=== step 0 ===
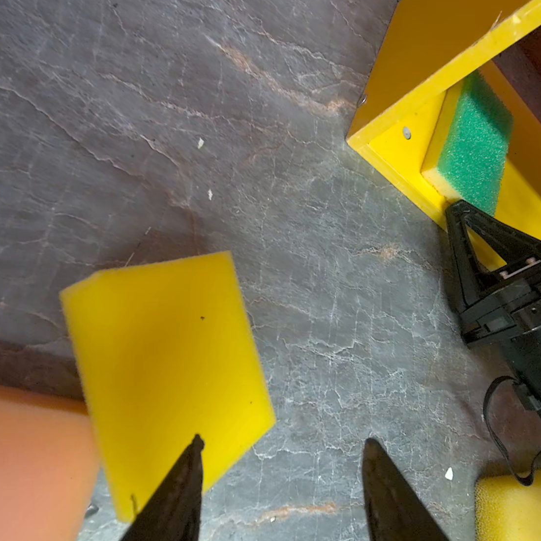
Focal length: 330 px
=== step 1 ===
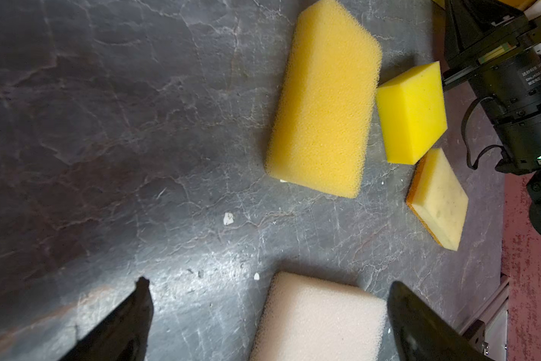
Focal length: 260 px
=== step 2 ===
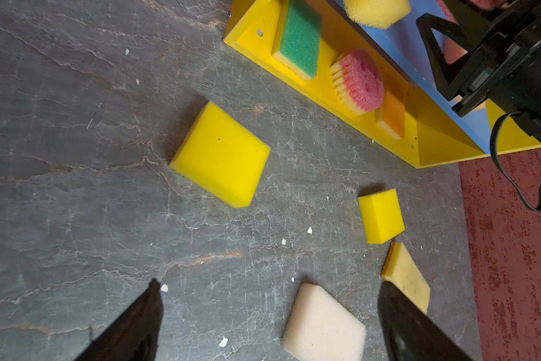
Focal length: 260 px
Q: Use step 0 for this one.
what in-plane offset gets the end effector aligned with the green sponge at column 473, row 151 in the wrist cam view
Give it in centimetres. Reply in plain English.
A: To center the green sponge at column 473, row 151 on the tool axis, the gripper moves 16.2 cm to the right and 4.6 cm up.
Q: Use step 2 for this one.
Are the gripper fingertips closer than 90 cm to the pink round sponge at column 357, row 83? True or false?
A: true
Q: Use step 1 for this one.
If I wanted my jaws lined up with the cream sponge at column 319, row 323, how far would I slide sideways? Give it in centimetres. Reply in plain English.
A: Laterally, the cream sponge at column 319, row 323 lies away from the gripper tips by 3.3 cm to the right.
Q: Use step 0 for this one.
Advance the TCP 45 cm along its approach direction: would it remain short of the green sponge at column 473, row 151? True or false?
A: false
